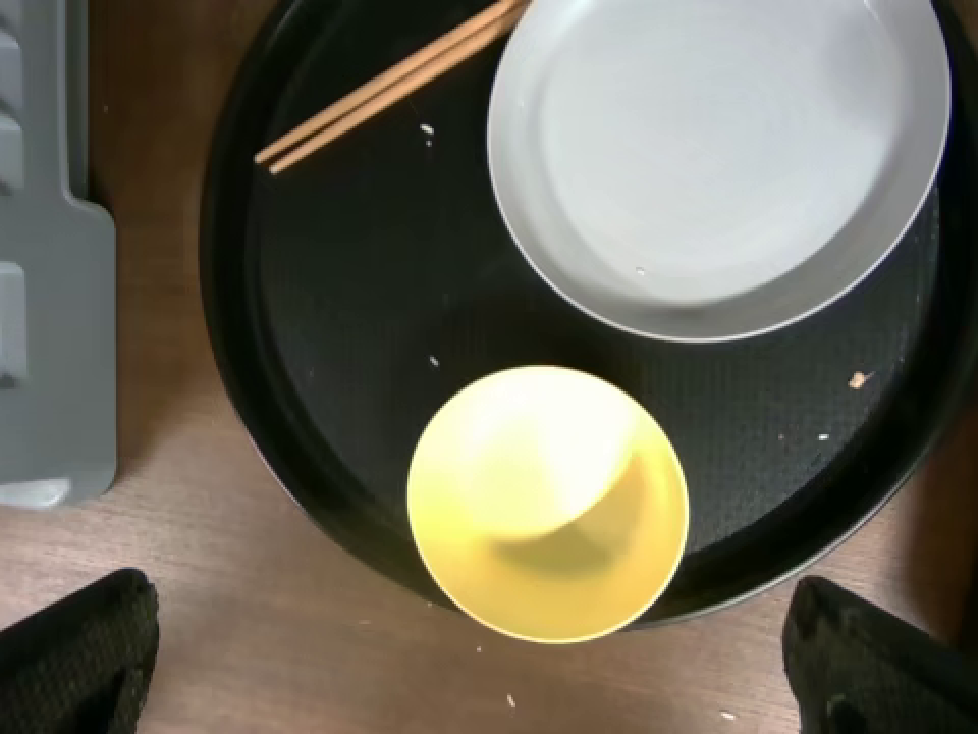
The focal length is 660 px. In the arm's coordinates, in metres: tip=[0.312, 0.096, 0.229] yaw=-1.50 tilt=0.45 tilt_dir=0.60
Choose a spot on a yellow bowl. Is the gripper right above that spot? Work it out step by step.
Yellow bowl: pixel (547, 480)
Going straight down, the gripper lands at: (582, 420)
Gap right in the image ≈ -0.017 m
Gap up in the image ≈ -0.030 m
Image right, in the arm's axes = (cos(yaw), sin(yaw)) = (cos(-1.50), sin(-1.50)) = (0.071, -0.997)
Image up, in the arm's axes = (-sin(yaw), cos(yaw)) = (0.997, 0.071)
Move = gap right × image right + gap up × image up = -0.017 × (0.071, -0.997) + (-0.030) × (0.997, 0.071) = (-0.031, 0.015) m
New position = tip + move = (0.312, 0.096) + (-0.031, 0.015) = (0.281, 0.111) m
Distance to move = √((-0.031)² + 0.015²) = 0.034 m
Lined up (within 0.02 m)? 0.034 ≥ 0.02, so no
